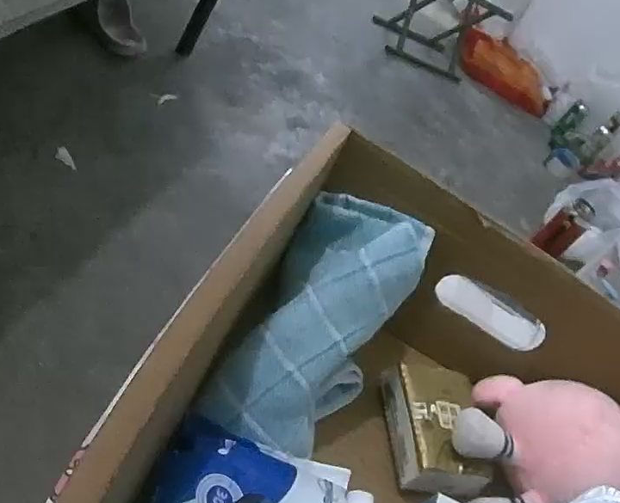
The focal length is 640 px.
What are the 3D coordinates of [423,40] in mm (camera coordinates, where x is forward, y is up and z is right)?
(2012, 692, 338)

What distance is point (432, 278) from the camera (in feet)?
1.248

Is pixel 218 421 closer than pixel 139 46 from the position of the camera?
Yes

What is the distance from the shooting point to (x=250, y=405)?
28.2 cm

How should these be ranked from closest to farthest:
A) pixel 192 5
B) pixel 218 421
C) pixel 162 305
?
1. pixel 218 421
2. pixel 162 305
3. pixel 192 5

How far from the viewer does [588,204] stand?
4.467 feet

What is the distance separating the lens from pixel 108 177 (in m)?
0.996

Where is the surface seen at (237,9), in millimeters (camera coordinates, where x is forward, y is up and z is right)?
(1604, 629, -209)

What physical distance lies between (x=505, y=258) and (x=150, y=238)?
0.689 m

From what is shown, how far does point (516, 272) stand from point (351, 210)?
4.00 inches

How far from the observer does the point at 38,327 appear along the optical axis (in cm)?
76.4

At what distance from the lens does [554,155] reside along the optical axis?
6.307 ft

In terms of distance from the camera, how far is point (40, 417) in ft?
2.260

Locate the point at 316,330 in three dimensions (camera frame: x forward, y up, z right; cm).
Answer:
(29.2, -3.6, 0.3)

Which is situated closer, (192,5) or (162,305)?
(162,305)

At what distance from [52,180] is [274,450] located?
78.3cm

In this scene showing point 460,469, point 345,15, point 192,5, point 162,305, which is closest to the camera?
point 460,469

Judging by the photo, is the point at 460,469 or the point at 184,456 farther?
the point at 460,469

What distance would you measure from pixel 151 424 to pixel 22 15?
701mm

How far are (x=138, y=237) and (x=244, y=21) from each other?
85.1cm

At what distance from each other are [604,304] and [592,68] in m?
2.114

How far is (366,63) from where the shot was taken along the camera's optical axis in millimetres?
1749

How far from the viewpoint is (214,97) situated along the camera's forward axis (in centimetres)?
127.8
